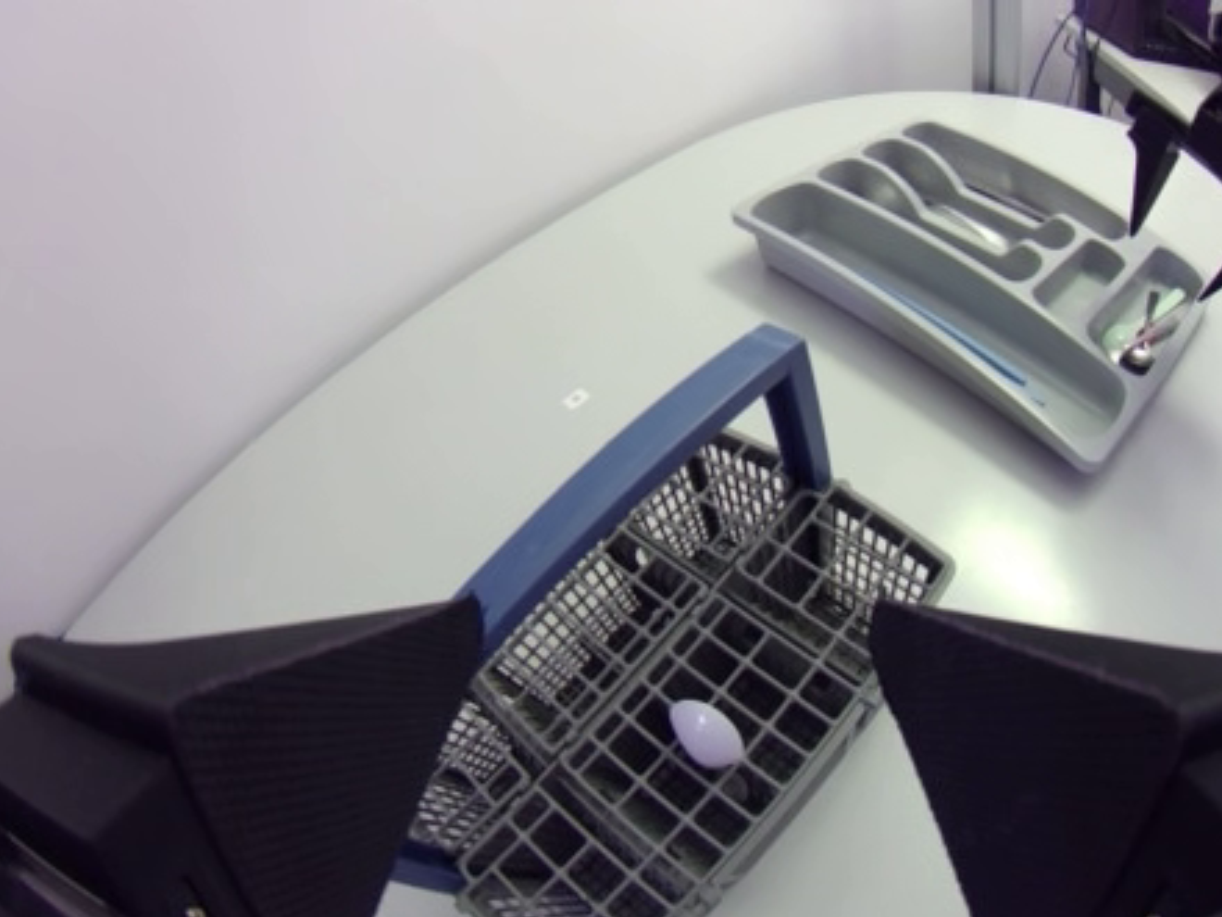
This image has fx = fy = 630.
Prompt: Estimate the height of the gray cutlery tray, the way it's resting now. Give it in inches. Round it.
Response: It's 2 inches tall.

